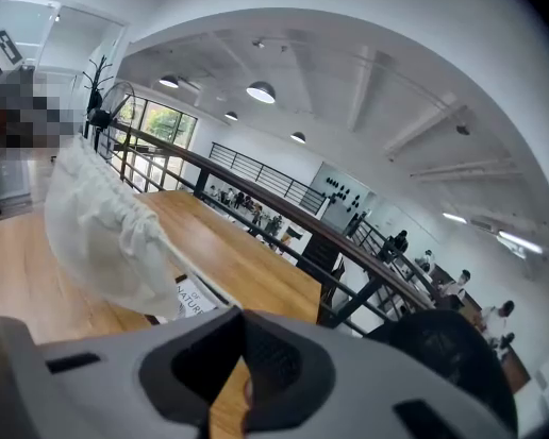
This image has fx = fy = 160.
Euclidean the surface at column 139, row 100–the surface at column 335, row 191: 27 feet
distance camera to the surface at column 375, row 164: 18 feet
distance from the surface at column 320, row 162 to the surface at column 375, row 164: 7 feet
